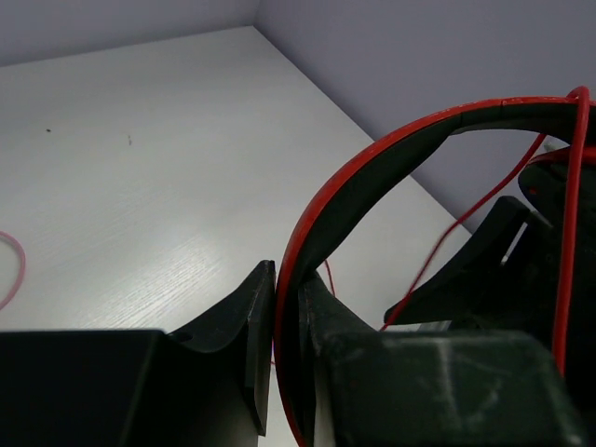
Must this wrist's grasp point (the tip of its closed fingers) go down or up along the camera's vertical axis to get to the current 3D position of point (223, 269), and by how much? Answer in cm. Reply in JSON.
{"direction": "down", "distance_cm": 3.9}

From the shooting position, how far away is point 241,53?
77.4 centimetres

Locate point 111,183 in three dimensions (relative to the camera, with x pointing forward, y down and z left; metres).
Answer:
(0.486, -0.060, 0.254)

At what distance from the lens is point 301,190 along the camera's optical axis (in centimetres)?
62.9

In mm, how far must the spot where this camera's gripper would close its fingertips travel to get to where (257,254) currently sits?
379

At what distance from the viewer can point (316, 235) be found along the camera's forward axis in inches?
4.65

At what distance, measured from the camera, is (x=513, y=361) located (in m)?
0.03

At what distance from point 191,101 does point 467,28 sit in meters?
0.49

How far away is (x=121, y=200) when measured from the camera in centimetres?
48.0

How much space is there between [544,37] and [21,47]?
0.79 metres

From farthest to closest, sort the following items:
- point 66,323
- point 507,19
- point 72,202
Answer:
point 507,19
point 72,202
point 66,323

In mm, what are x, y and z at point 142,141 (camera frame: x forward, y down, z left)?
(545, -132, 237)

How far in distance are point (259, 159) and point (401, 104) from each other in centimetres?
33.6

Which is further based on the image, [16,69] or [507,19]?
[507,19]

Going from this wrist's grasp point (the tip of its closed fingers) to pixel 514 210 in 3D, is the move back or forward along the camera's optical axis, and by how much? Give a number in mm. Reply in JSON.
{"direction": "forward", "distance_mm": 71}

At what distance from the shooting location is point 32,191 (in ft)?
1.43

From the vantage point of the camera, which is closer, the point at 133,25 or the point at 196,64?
the point at 133,25

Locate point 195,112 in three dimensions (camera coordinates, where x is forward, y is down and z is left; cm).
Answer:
(62.2, -20.0, 18.1)

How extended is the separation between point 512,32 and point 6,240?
30.25 inches

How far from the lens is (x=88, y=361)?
3.3 centimetres

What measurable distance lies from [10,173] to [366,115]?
2.125ft

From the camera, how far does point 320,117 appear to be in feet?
2.52

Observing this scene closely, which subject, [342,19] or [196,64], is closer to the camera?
[196,64]

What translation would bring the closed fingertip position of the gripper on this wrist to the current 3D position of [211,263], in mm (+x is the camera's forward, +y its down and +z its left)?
(338, 30, 113)

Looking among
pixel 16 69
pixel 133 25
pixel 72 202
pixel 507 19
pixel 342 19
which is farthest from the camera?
pixel 342 19

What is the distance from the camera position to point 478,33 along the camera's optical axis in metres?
0.61

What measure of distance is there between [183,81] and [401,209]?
1.552 feet
